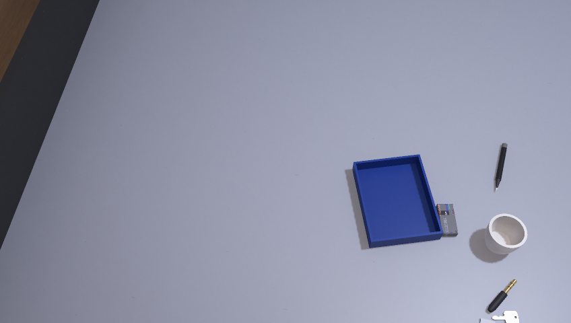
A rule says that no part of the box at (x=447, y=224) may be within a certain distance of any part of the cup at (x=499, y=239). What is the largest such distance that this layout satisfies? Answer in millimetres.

41

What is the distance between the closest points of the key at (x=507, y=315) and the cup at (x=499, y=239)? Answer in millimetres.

87

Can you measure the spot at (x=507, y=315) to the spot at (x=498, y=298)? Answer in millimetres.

28

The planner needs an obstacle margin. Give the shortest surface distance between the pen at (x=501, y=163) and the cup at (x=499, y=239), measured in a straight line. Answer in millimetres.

70

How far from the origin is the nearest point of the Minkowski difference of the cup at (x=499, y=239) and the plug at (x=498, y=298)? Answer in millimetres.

40

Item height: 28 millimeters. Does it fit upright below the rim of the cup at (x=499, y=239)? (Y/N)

Y

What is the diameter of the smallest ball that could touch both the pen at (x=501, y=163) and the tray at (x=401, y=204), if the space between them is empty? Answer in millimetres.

118

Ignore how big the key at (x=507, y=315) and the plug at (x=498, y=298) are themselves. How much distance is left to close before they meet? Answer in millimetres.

6

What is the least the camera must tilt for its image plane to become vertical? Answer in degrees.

59

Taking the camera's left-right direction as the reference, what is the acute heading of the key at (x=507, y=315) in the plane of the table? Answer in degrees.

0

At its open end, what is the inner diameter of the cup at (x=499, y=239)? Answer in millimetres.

50

